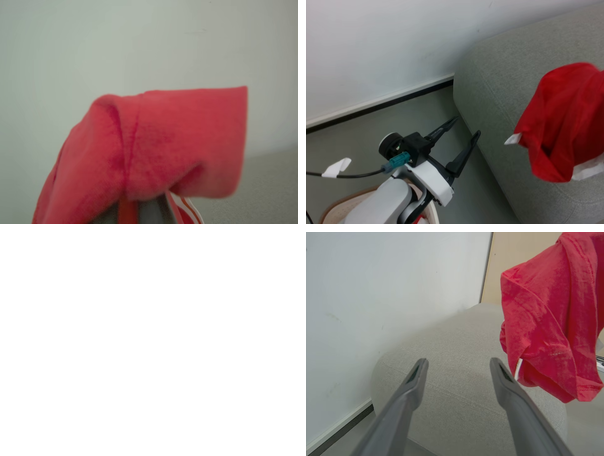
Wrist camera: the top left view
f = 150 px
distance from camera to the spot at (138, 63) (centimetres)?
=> 59.0 centimetres.
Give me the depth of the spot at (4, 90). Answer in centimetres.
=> 50.2 centimetres.
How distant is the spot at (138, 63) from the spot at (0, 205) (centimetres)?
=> 84.9 centimetres.
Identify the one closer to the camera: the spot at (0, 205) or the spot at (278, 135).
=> The spot at (0, 205).
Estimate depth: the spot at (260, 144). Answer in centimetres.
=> 72.6 centimetres.
